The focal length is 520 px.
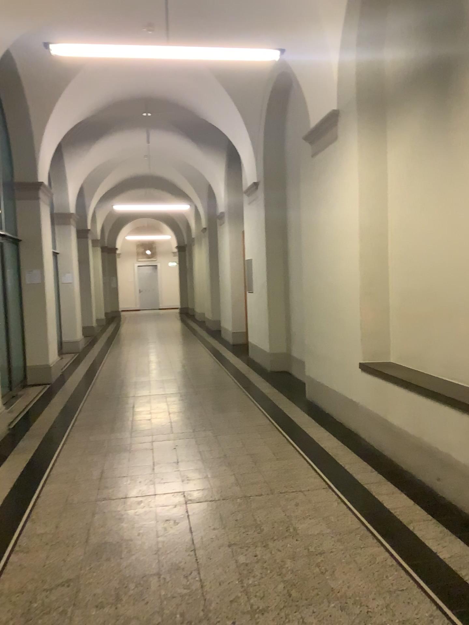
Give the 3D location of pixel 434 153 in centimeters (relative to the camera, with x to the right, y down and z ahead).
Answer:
(148, -112, 382)

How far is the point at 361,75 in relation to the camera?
178 inches

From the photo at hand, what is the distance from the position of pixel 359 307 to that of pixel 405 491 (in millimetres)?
1773

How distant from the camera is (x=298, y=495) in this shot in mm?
3494

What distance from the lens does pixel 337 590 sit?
8.03 ft

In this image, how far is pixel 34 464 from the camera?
420 cm

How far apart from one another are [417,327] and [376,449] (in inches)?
41.9

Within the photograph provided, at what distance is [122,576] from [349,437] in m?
2.63

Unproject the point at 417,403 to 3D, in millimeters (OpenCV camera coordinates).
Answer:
(1337, 705, 3768)

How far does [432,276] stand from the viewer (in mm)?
3934

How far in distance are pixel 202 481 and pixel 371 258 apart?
243 cm

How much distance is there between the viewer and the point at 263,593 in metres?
2.45

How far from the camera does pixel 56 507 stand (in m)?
3.41

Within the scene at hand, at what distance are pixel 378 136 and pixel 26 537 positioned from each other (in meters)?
4.06

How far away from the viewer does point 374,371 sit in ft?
14.3

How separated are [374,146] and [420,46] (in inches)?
33.8

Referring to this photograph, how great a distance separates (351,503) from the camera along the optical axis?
3.35 metres

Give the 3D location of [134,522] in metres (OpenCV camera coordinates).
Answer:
(-0.61, 1.33, 3.18)
